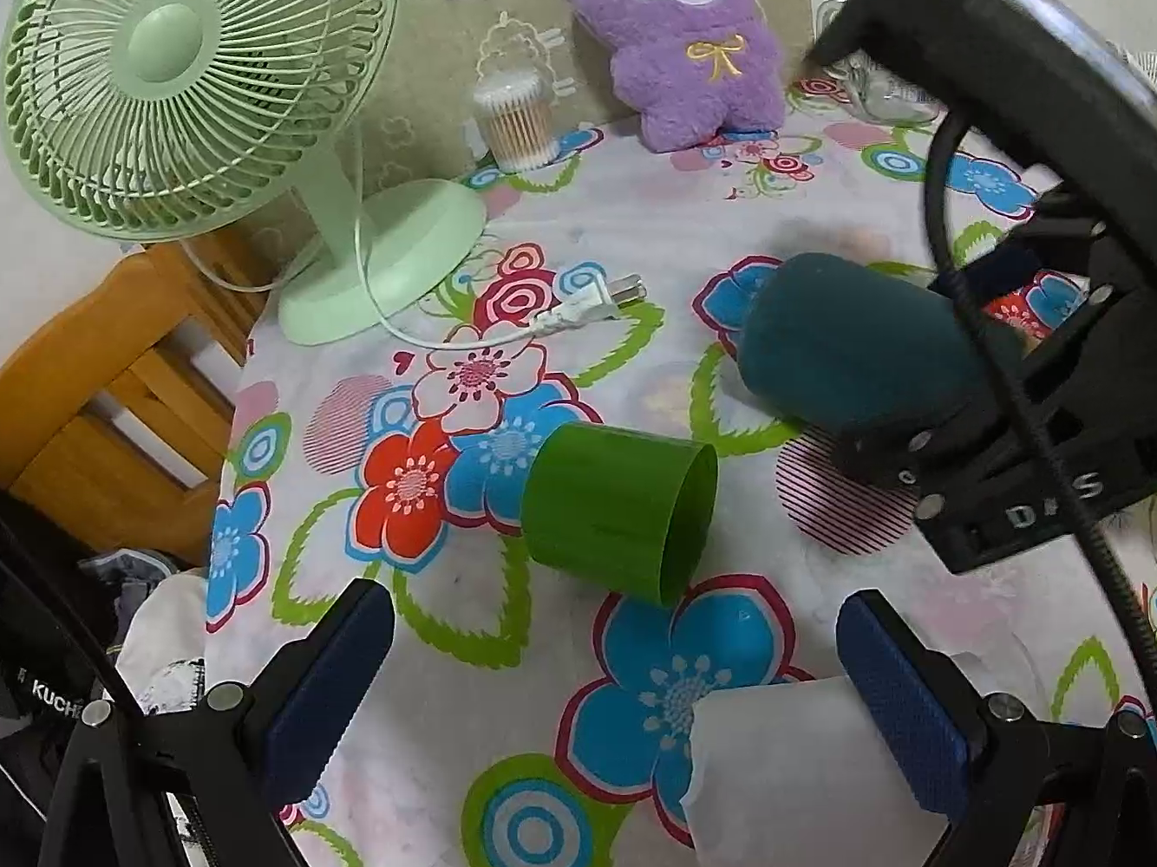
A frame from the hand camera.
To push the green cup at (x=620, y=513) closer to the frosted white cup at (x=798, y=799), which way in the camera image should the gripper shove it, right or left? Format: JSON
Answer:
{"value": "right"}
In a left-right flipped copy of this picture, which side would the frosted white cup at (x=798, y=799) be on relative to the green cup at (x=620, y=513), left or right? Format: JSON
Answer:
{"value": "left"}
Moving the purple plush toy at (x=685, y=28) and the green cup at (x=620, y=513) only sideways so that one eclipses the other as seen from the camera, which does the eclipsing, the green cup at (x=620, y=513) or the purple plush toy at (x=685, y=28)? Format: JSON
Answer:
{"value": "the green cup"}
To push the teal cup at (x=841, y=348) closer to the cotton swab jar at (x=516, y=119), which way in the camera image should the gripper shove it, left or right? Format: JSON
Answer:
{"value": "left"}
